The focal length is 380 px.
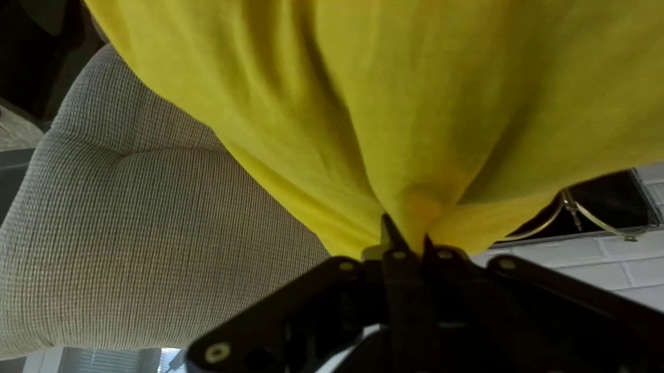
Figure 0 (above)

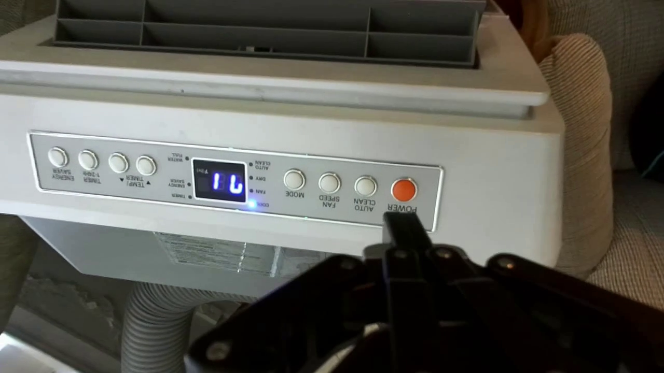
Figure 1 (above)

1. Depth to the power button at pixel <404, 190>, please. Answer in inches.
About 10 inches
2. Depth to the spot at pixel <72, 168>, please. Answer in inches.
About 12 inches
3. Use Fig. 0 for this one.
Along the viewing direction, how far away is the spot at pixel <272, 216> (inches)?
About 24 inches
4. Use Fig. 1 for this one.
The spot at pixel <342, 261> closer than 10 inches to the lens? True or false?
True
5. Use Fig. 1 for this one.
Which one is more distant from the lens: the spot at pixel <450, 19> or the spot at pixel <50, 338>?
The spot at pixel <50, 338>
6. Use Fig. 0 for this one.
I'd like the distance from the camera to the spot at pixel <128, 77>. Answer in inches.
About 23 inches
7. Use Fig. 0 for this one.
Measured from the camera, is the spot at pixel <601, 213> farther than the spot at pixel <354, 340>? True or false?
True
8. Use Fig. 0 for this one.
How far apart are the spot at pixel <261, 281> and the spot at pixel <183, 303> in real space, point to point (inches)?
About 4 inches
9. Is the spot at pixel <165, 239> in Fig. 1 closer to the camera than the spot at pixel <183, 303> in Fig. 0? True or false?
True
